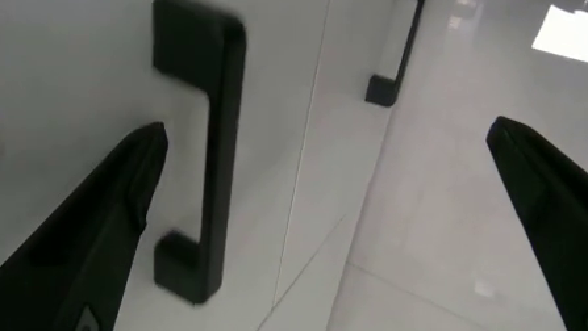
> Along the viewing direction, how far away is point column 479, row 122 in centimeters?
approximately 48.5 centimetres
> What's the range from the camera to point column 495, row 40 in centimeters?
approximately 44.6 centimetres
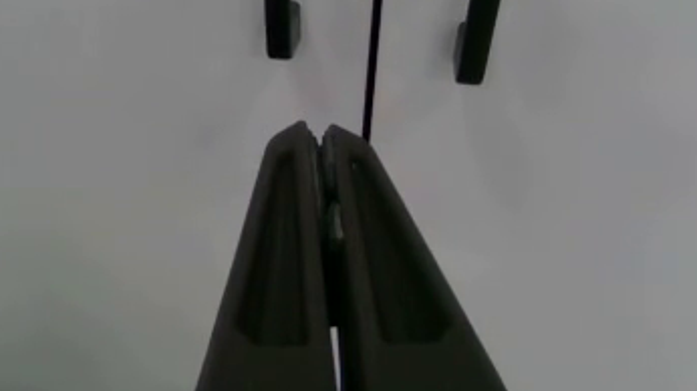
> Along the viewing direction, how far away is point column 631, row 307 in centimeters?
approximately 34.8 centimetres
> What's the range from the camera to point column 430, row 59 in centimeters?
approximately 26.6 centimetres
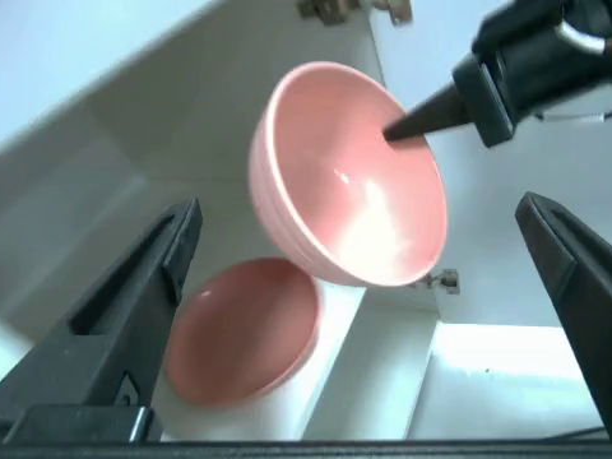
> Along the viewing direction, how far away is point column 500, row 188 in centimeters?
approximately 46.6 centimetres
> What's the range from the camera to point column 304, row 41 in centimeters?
approximately 43.2 centimetres
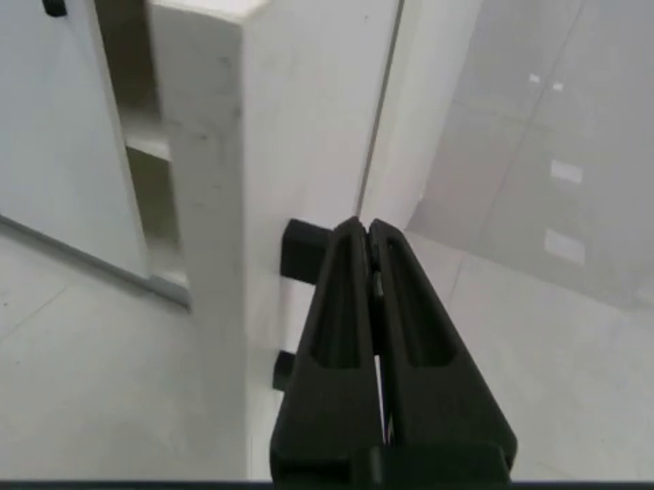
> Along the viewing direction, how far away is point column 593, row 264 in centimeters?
approximately 107.1 centimetres
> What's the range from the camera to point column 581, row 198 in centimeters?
approximately 98.4 centimetres
